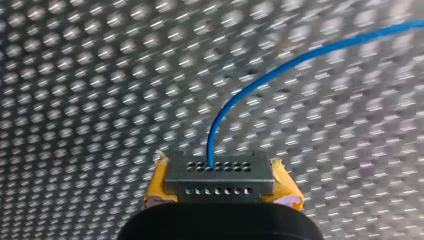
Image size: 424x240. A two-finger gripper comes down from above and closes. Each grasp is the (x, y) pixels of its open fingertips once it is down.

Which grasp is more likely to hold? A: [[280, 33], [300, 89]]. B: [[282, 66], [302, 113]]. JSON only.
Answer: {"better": "A", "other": "slips"}

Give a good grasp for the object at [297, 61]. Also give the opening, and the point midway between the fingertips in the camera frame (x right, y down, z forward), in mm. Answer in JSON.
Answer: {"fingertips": [[273, 52], [280, 84]], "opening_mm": 23, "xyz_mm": [43, -40, 202]}

